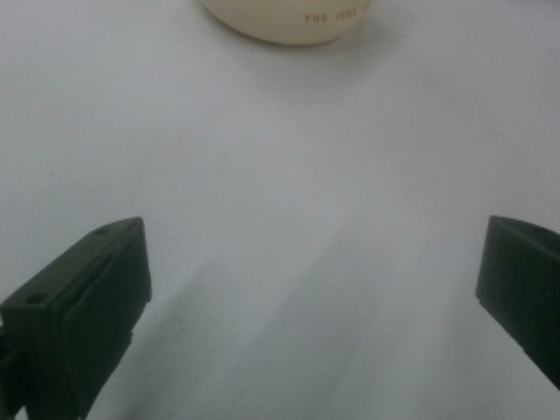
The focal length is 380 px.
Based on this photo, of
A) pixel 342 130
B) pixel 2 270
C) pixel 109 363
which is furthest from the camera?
pixel 342 130

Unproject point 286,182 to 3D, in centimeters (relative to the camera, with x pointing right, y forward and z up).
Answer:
(0.2, 15.5, 1.1)

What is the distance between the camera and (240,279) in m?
0.129

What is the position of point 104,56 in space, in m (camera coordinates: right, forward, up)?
(-0.083, 0.178, 0.073)

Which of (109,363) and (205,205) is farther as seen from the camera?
(205,205)

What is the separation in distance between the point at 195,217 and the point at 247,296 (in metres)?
0.035

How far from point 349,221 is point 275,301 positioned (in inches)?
1.77

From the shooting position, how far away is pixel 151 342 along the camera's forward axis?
0.113 meters

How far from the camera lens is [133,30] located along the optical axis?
0.193m

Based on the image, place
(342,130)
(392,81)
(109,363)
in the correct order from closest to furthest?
(109,363)
(342,130)
(392,81)

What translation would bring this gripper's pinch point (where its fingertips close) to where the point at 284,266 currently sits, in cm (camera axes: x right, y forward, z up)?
(-0.7, 2.0, -1.2)

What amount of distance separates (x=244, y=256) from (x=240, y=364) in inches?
1.43

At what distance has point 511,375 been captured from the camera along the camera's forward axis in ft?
0.413

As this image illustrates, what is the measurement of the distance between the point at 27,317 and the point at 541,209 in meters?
0.193

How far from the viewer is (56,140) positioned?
0.483 feet

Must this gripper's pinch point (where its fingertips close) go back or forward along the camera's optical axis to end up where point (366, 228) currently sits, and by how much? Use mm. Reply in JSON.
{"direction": "forward", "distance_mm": 35}

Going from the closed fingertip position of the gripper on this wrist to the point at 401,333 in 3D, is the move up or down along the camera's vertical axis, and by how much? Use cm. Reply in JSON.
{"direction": "down", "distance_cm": 3.4}

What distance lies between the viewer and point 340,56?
0.687 ft

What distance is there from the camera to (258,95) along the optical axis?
0.181m

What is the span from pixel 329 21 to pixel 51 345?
18.8cm

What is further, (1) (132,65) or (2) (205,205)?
(1) (132,65)

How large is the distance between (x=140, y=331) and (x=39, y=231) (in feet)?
0.164

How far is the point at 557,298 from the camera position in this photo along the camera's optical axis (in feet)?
0.230

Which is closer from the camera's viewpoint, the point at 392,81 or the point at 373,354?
the point at 373,354

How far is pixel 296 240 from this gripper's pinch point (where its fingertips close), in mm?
27

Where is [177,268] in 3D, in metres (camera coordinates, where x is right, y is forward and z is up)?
(-0.034, 0.127, -0.020)

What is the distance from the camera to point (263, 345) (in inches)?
4.64
